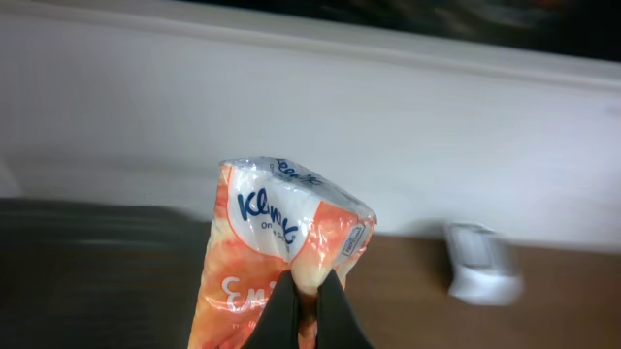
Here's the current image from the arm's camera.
<question>Measure how far the point at (118, 183) and the point at (107, 110) are from each other. Measure in inches. Answer in a sentence.</question>
<answer>Measured point to point, the point at (118, 183) and the point at (107, 110) are 6.3 in apart.</answer>
<question>Measure how far the point at (313, 141) and the point at (34, 274) are from each other. Measure in inches. Answer in a sentence.</question>
<answer>Measured point to point, the point at (313, 141) and the point at (34, 274) are 19.7 in apart.</answer>
<question>Measure how far the point at (570, 295) and the point at (120, 267) are from each other. Measure in inches. Answer in a sentence.</question>
<answer>Measured point to point, the point at (570, 295) and the point at (120, 267) are 33.0 in apart.</answer>
<question>Is the point at (34, 274) nearer the camera than the point at (154, 217), or is it the reverse? Answer in a sentence.</question>
<answer>Weighing the point at (34, 274) against the point at (154, 217) for camera distance, the nearer is the point at (34, 274).</answer>
